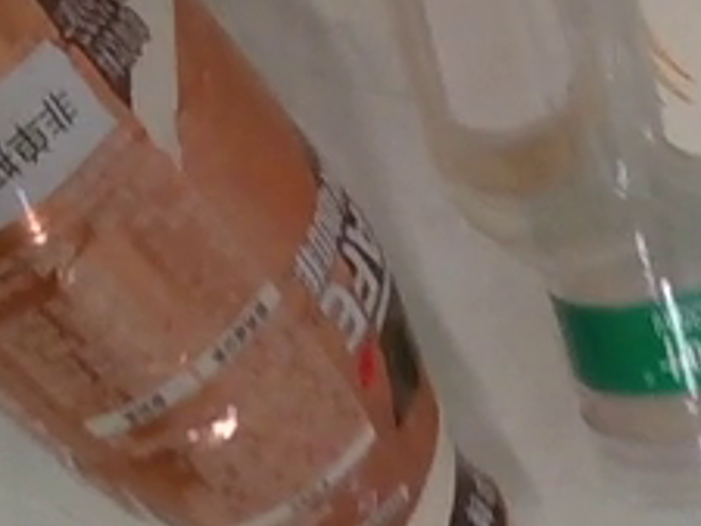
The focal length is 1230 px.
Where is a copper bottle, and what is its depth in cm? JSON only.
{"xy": [154, 306], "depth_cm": 14.9}
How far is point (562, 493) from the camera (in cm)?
26.3
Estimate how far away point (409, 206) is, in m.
0.238
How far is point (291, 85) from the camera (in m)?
0.223
